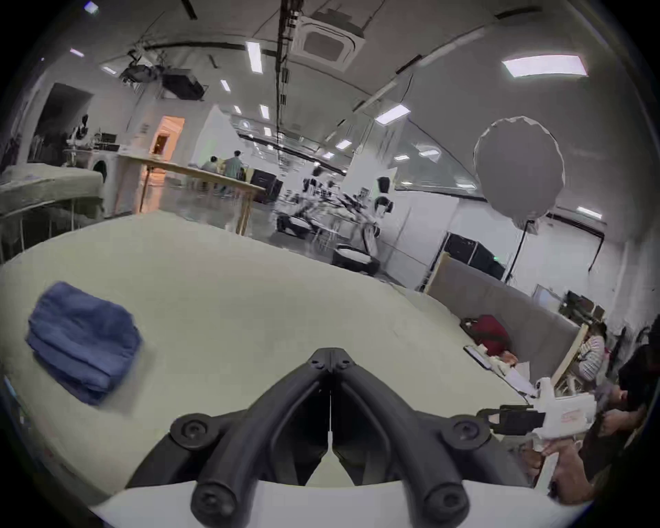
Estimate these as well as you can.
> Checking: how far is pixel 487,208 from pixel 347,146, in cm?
586.6
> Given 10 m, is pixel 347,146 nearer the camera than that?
Yes.
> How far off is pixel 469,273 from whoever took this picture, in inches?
42.3
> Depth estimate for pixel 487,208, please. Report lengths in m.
5.619
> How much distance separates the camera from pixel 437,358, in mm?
534
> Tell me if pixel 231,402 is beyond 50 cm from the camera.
No.
